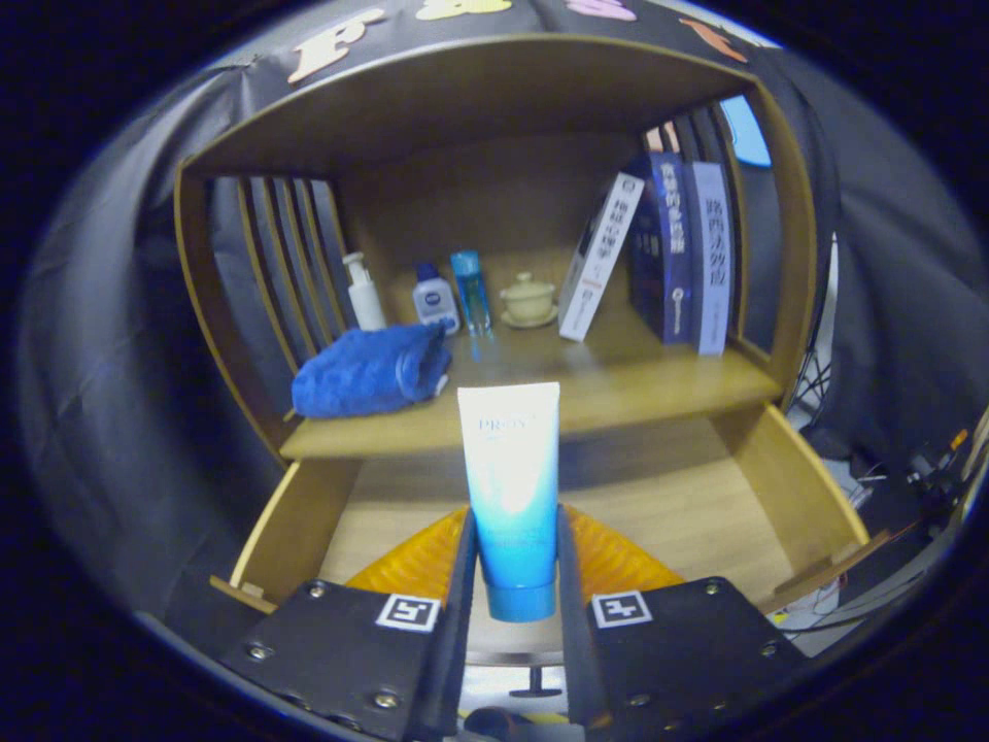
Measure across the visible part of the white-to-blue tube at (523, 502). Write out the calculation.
Actual size ≈ 3.1 cm
Edges: (472, 506), (557, 501)
Size in the image = sqrt((557 - 472)^2 + (506 - 501)^2) = 85 px
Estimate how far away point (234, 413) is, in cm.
55.7
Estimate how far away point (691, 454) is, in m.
0.369
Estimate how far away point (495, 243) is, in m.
0.504
